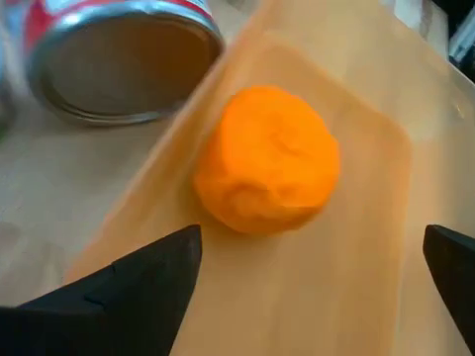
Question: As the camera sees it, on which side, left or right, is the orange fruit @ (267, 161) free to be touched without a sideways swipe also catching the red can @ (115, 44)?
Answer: right

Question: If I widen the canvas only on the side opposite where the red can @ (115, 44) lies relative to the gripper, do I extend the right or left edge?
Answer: right

